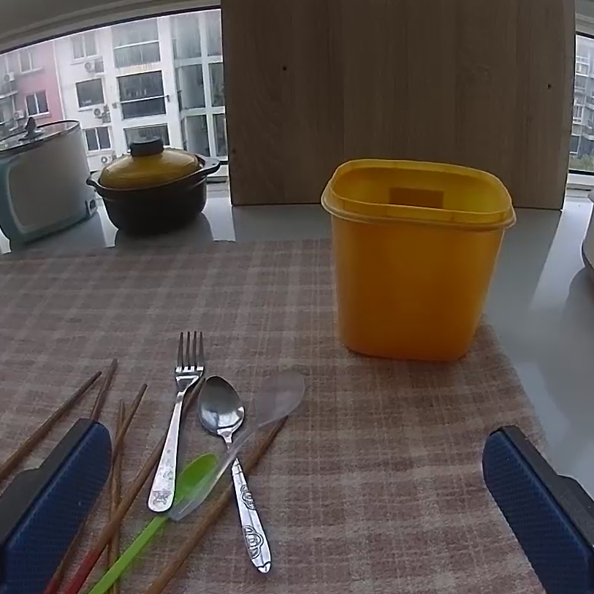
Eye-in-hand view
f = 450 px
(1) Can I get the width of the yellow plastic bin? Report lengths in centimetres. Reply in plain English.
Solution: The yellow plastic bin is approximately 12.4 centimetres in width.
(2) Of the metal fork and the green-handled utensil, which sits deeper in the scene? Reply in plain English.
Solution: Comparing the green-handled utensil and the metal fork, the more distant object is the metal fork.
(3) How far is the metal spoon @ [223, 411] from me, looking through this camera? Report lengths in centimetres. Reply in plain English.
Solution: The depth of the metal spoon @ [223, 411] is 33.2 centimetres.
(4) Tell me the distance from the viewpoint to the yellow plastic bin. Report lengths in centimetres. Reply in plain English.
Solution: The camera is separated from the yellow plastic bin by 30.2 centimetres.
